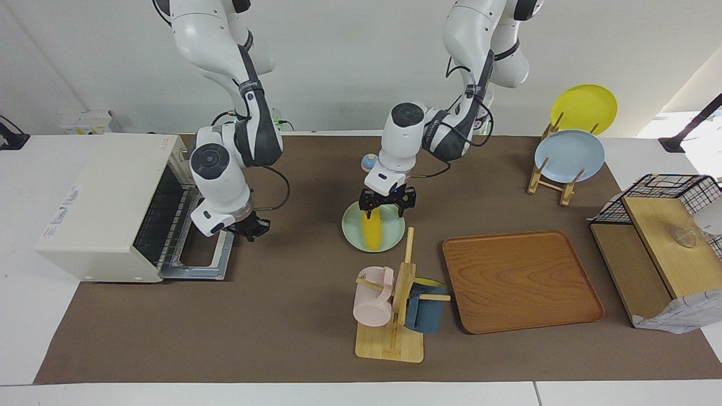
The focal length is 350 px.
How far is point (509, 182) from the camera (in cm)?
112.6
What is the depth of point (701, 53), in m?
1.730
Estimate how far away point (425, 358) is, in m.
0.810
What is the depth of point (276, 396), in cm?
76.6
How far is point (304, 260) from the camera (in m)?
0.958
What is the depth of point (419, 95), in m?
1.867
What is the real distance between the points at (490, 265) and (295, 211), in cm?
58.1
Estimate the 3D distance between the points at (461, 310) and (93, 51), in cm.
191.1
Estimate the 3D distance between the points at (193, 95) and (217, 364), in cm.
147.5
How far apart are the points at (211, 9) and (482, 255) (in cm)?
87.7
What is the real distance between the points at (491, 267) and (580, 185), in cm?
44.7
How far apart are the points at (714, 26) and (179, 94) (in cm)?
260.9
